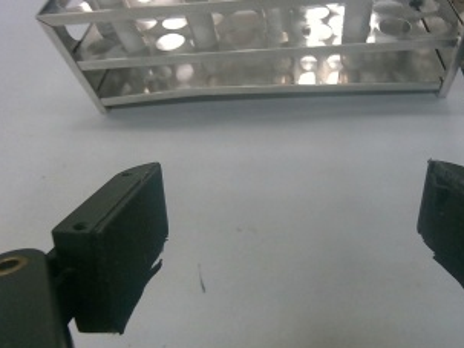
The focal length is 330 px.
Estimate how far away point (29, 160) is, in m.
0.222
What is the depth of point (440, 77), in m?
0.212
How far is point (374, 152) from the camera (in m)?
0.197
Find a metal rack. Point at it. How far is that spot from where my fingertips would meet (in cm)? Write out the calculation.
Where the fingertips would meet: pixel (295, 203), depth ≈ 11.2 cm
Metal rack: pixel (149, 49), depth ≈ 20.4 cm
Ahead = object depth - fingertip depth = 20.4 - 11.2 = 9.2 cm
Right of the fingertips ≈ -8.3 cm
Down from the fingertips ≈ -8.9 cm
Straight-line distance = √(ahead² + right² + down²) = √(9.2² + (-8.3)² + (-8.9)²) = 15.3 cm
